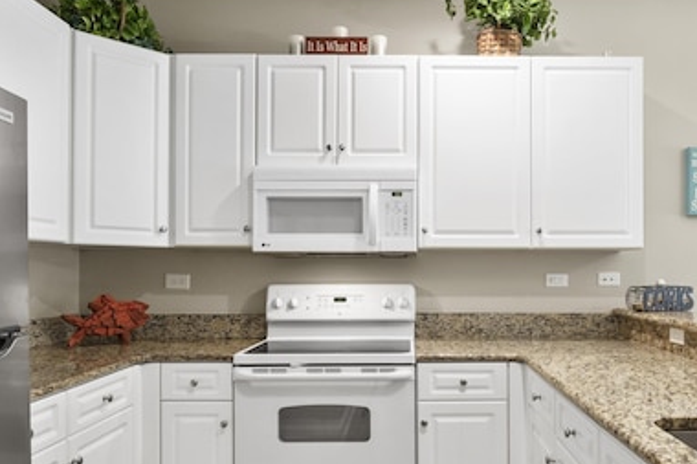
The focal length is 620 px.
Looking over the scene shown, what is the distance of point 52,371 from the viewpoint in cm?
227

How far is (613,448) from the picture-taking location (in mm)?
1345

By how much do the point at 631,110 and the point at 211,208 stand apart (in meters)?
2.00

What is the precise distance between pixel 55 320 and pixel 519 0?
105 inches

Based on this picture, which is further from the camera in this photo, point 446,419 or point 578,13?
point 578,13

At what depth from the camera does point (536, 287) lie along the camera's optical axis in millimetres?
3134

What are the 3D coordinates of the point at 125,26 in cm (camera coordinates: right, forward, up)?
(-98, 296, 90)

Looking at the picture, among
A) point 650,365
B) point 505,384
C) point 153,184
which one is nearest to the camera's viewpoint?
point 650,365

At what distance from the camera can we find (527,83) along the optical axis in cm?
287

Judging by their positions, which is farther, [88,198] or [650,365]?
[88,198]

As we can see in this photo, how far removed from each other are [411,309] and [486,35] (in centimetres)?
136

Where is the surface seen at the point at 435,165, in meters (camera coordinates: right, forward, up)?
(0.41, 2.89, 0.30)

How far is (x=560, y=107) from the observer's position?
285 cm

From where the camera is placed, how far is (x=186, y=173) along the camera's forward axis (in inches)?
118

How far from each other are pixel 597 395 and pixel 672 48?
2360 mm

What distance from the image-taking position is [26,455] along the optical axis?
1.47 m

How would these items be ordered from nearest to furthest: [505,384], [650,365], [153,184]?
[650,365] < [505,384] < [153,184]

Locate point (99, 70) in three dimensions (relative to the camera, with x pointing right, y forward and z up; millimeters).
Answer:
(-1058, 2856, 685)

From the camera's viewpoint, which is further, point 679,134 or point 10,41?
point 679,134

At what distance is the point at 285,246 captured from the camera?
2.87 m

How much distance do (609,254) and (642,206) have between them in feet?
1.11

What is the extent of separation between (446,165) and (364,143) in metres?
0.40

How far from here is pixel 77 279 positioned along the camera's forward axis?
3348 millimetres
